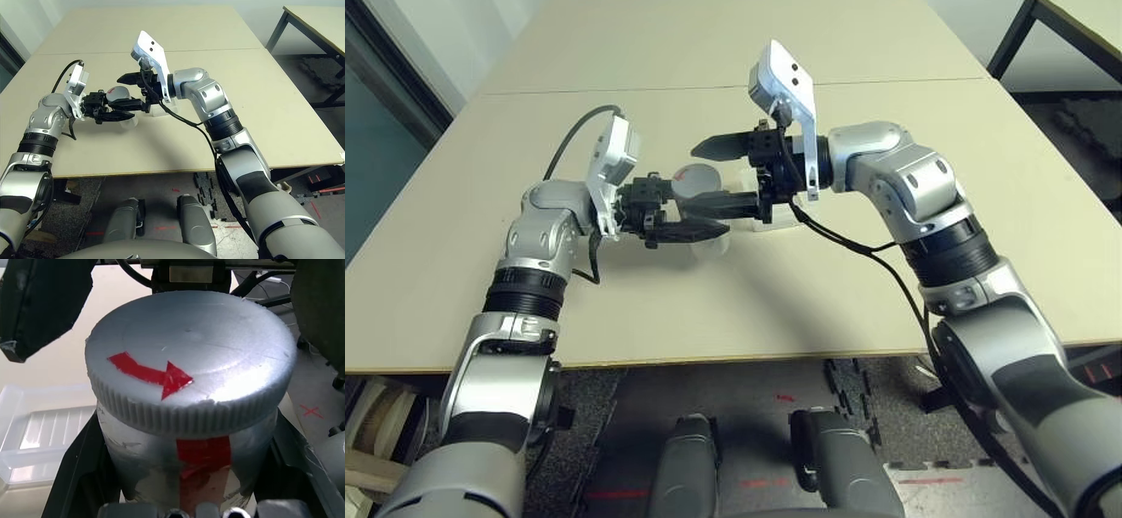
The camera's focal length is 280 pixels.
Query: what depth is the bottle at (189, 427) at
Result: 6.8 cm
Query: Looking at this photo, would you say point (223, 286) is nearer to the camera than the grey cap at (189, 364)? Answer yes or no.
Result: no
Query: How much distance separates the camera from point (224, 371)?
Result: 7.3 cm
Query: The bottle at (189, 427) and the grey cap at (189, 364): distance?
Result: 1.8 cm
